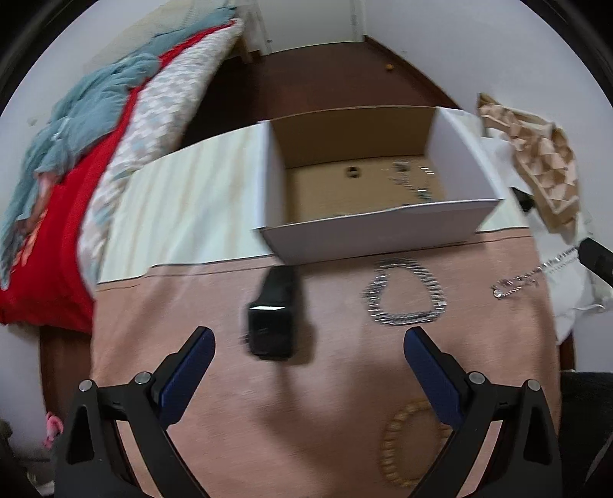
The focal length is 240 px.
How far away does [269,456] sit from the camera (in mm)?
145

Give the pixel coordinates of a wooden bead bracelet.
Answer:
(405, 444)

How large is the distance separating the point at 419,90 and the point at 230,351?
4.973 feet

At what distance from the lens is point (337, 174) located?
237 millimetres

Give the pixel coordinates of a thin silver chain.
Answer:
[532, 276]

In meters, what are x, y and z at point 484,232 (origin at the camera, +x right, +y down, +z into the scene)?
(0.181, -0.029, 0.190)

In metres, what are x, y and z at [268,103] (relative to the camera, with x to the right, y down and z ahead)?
(-0.218, -0.862, 1.070)

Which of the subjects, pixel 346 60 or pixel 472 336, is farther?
pixel 346 60

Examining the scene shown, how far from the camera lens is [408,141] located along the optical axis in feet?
0.71

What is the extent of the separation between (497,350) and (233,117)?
1.38 metres

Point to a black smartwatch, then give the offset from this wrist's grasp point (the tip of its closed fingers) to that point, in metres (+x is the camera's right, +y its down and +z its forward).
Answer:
(271, 317), offset (-0.023, 0.001, 0.013)

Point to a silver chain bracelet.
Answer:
(405, 290)

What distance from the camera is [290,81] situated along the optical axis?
1.16 meters

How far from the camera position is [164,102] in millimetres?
403

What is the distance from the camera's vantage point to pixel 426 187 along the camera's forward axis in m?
0.22

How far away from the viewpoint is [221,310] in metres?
0.20

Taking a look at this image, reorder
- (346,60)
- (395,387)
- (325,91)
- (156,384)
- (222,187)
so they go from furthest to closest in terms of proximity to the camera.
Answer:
1. (346,60)
2. (325,91)
3. (222,187)
4. (395,387)
5. (156,384)

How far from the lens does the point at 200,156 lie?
291 mm

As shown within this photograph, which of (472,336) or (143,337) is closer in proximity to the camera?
(472,336)

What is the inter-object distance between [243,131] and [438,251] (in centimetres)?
29.7

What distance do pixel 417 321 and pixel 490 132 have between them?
0.77 m

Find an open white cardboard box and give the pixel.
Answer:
(383,229)
